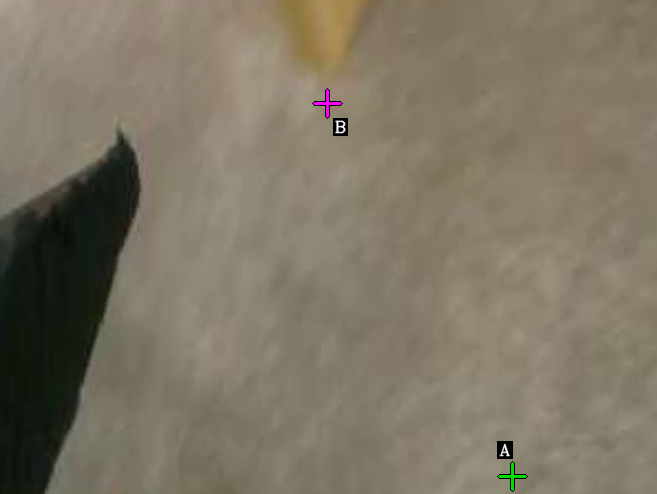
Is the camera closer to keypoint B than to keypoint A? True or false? False.
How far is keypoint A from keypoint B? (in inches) 7.5 in.
